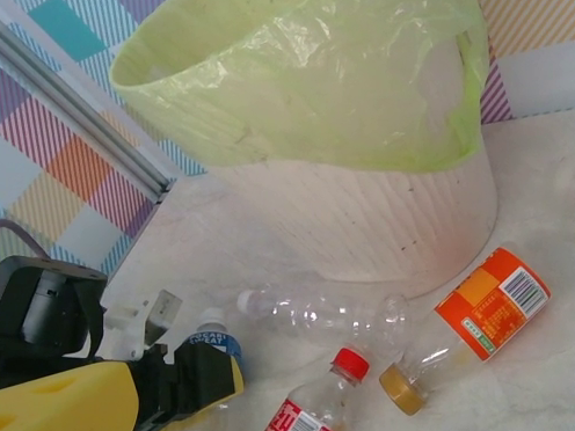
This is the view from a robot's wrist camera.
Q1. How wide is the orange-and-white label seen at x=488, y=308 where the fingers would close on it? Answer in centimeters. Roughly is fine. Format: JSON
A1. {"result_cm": 7}

